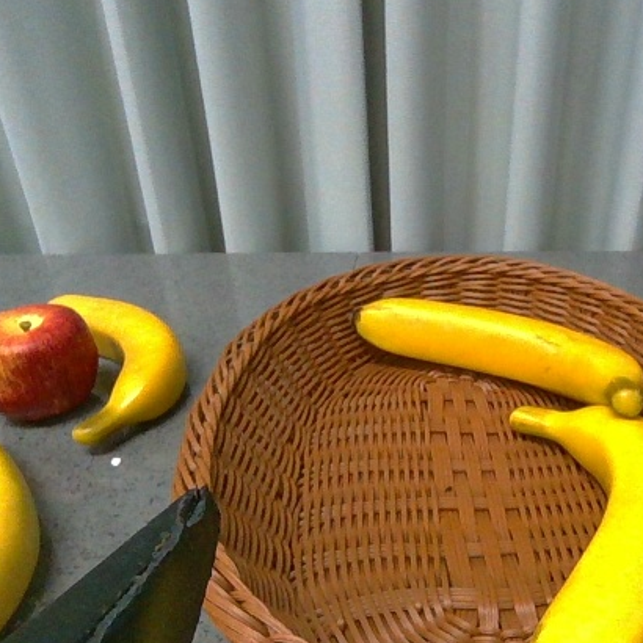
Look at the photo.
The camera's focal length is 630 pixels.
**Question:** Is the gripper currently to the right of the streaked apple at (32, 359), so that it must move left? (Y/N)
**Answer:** Y

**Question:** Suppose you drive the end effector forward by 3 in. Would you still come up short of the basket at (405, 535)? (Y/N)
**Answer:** Y

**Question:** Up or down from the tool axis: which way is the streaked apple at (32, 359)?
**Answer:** down

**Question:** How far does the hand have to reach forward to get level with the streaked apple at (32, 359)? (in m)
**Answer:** around 0.232 m

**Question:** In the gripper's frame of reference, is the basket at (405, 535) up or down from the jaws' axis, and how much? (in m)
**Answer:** down by 0.146 m

